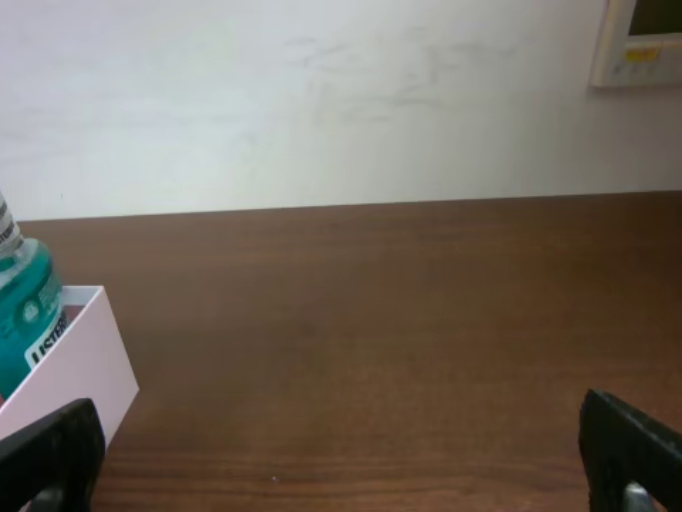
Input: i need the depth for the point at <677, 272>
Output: about 0.459 m
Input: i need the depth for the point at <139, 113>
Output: about 0.552 m
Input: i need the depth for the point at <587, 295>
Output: about 0.429 m
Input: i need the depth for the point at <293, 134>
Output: about 0.573 m
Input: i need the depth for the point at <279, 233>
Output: about 0.558 m
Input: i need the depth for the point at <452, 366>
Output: about 0.353 m
